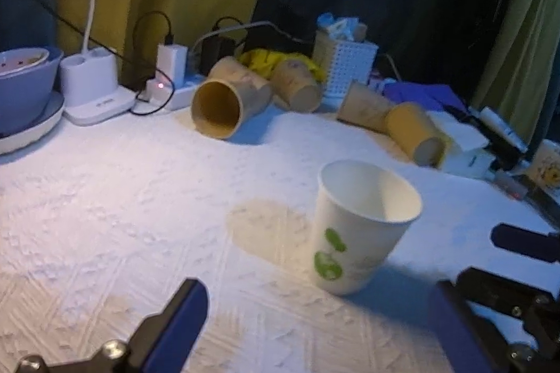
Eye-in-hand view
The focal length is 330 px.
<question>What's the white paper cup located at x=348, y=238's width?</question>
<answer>Just about 5.7 centimetres.</answer>
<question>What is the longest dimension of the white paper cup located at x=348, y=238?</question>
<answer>Probably 9.3 centimetres.</answer>
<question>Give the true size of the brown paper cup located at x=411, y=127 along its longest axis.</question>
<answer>About 10.1 centimetres, I think.</answer>
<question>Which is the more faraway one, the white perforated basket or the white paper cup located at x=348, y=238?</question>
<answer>The white perforated basket, I'd say.</answer>
